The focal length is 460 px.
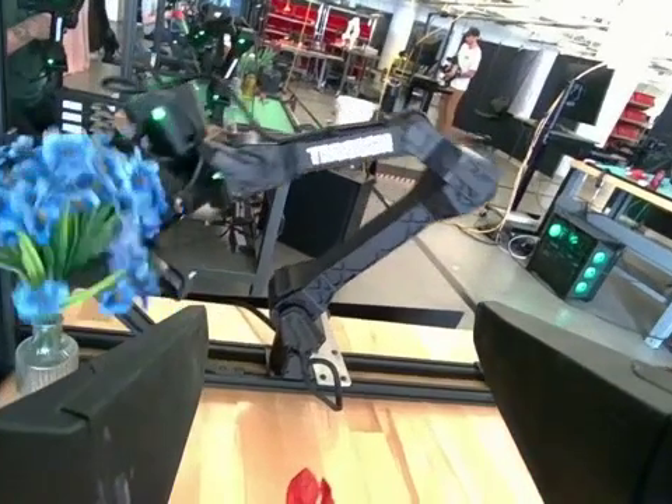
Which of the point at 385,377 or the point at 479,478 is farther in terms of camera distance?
the point at 385,377

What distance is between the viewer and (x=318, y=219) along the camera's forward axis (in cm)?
273.0

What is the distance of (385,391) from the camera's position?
0.670 m

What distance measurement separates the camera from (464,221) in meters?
4.346

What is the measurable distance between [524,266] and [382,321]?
3190mm

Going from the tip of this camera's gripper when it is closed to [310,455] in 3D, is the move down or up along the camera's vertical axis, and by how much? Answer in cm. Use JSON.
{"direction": "down", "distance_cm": 22.7}

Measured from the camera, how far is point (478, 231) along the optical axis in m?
4.146

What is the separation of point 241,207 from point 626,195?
109.55 inches

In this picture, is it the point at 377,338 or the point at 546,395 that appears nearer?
the point at 546,395

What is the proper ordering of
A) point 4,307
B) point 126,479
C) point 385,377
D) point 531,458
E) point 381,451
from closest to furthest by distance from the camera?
point 126,479 < point 531,458 < point 4,307 < point 381,451 < point 385,377

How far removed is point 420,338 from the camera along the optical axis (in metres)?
0.822

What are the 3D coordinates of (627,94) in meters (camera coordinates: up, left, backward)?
(1.285, -2.366, -3.886)

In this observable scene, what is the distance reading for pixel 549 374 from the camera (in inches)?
3.22

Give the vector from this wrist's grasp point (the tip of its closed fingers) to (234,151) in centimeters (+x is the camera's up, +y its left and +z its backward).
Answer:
(12.0, 10.4, -34.1)

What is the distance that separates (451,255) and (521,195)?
118.8 cm

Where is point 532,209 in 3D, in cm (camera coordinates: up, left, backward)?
(40.0, -181.9, -438.9)

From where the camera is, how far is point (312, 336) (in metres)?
0.587

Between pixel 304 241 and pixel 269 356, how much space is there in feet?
7.083

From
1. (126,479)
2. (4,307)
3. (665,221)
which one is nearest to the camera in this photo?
(126,479)

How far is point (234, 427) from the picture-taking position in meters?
0.540

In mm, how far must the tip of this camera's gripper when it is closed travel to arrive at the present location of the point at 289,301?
453

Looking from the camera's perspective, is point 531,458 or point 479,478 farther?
point 479,478

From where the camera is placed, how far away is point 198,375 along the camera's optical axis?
9.7 centimetres

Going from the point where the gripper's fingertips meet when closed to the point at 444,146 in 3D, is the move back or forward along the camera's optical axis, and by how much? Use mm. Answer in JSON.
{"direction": "forward", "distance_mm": 384}

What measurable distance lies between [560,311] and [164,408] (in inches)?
137.53

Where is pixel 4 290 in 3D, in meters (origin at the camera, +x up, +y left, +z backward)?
(-0.043, 0.366, -0.464)

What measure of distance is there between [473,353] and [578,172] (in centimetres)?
345.5
